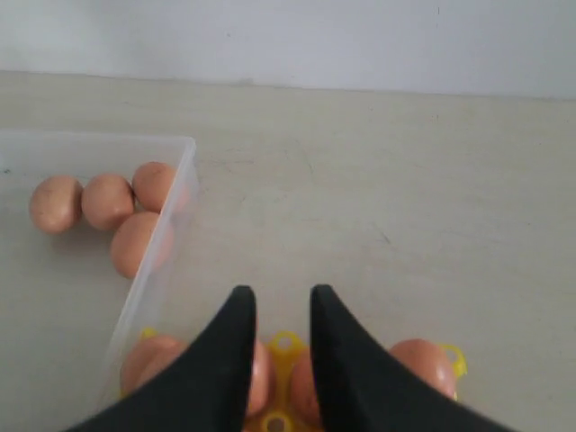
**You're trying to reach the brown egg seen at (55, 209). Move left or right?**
Left

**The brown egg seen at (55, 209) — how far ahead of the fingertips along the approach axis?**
24 cm

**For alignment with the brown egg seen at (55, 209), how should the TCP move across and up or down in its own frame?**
19 cm left, 7 cm down

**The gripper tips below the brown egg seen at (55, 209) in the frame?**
Yes

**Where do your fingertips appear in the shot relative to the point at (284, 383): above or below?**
Above

